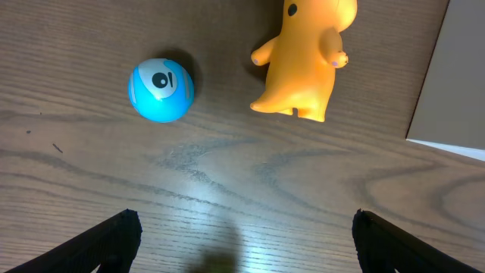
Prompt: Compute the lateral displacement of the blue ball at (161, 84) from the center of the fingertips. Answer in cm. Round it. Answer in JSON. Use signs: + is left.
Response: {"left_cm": 7}

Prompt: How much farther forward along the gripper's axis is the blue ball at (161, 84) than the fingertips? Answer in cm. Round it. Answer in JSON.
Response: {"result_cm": 13}

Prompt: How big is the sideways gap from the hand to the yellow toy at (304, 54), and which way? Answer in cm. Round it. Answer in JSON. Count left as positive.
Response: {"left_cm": -5}

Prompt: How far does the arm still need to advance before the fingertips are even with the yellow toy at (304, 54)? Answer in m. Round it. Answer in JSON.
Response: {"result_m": 0.15}

